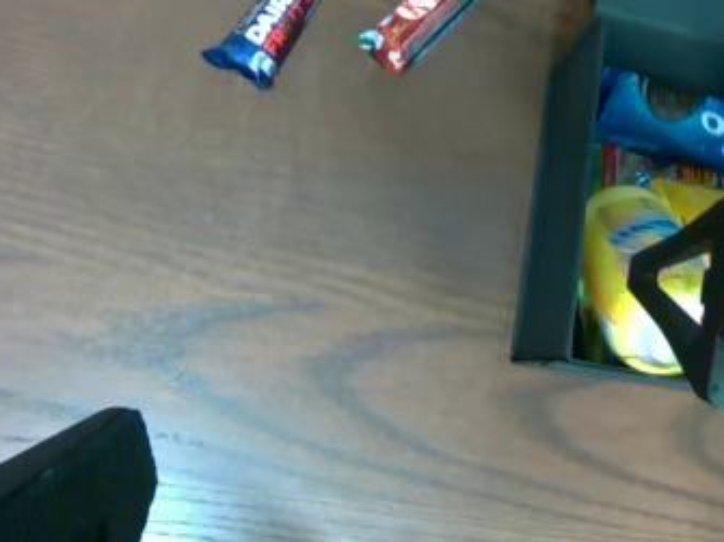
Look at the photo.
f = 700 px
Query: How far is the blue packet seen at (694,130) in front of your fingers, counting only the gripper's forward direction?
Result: 30.5 cm.
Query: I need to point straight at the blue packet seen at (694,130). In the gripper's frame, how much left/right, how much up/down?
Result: Right 12.9 cm, then down 6.8 cm.
